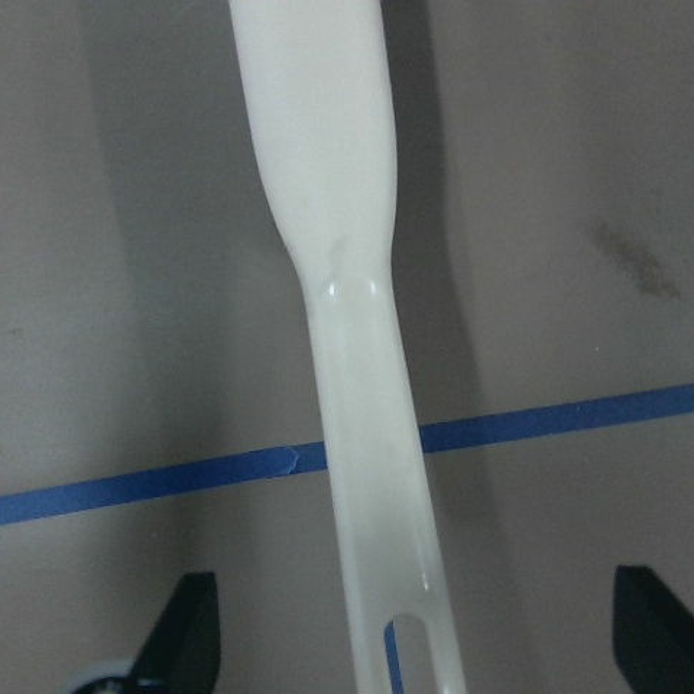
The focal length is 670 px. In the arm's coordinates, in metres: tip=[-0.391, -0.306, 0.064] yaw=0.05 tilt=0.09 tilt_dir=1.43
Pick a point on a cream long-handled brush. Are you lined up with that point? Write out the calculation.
Cream long-handled brush: pixel (313, 54)
Where the gripper would land: (411, 590)
Gap right in the picture ≈ -0.021 m
Gap up in the picture ≈ 0.131 m
Picture right, in the arm's axes = (cos(yaw), sin(yaw)) = (cos(0.05), sin(0.05)) = (0.999, 0.050)
Picture up, in the arm's axes = (-sin(yaw), cos(yaw)) = (-0.050, 0.999)
Move = gap right · picture right + gap up · picture up = -0.021 · (0.999, 0.050) + 0.131 · (-0.050, 0.999) = (-0.028, 0.130) m
New position = tip + move = (-0.391, -0.306) + (-0.028, 0.130) = (-0.419, -0.176) m
Distance to move = √((-0.028)² + 0.130²) = 0.133 m
Lined up (within 0.02 m)? 0.133 ≥ 0.02, so no
